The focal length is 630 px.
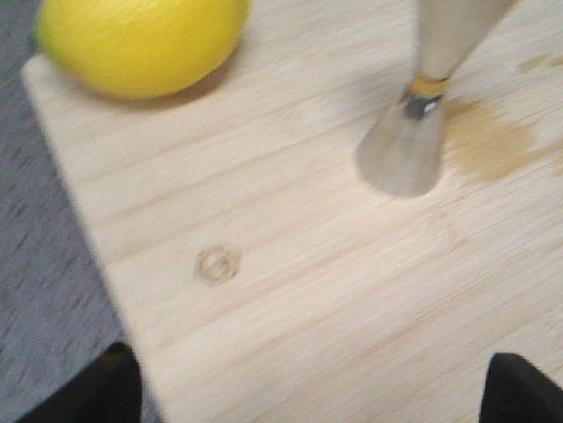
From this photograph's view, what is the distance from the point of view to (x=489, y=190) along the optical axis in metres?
0.28

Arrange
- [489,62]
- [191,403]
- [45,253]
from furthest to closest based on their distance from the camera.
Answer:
[489,62] > [45,253] > [191,403]

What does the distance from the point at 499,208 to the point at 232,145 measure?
0.12 m

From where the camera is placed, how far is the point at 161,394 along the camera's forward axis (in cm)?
22.5

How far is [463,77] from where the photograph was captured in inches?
12.83

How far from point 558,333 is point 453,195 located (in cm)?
7.3

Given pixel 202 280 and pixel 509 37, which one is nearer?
pixel 202 280

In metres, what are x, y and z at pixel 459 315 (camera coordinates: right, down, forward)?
(0.071, 0.042, 0.248)

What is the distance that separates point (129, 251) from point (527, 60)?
23.0cm

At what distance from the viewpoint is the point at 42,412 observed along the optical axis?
0.09m

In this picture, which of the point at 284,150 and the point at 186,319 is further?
the point at 284,150

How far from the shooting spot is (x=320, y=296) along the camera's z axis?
0.814 ft

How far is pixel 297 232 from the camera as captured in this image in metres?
0.27

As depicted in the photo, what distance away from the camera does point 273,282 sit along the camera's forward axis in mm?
251

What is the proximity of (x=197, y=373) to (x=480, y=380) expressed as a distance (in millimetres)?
105

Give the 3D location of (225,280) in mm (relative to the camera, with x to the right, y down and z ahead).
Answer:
(-22, 27, 250)

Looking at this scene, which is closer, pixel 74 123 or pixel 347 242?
pixel 347 242

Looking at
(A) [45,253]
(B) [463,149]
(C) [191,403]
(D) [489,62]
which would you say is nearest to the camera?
(C) [191,403]

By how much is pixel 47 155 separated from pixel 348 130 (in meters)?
0.14

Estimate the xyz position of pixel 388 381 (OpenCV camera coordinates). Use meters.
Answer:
(0.039, 0.063, 0.231)

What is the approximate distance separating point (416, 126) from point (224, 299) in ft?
0.36

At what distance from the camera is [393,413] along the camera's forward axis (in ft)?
0.74

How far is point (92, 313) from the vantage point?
0.26 metres
